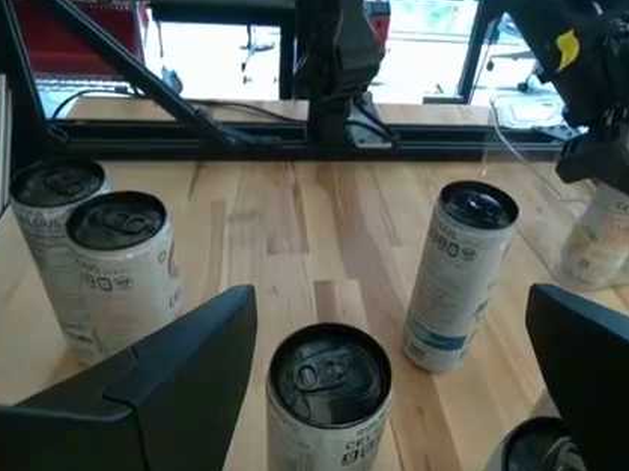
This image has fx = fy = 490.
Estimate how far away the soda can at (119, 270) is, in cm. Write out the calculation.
Actual size: about 5.3 cm
Edges: (82, 281), (173, 256)
Apparent size = sqrt((173 - 82)^2 + (281 - 256)^2) = 94 px
Depth = focal length * actual size / apparent size = 490 * 5.3 / 94 = 27.6 cm
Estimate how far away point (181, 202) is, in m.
0.553
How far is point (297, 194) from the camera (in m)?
0.587
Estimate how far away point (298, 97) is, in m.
0.624
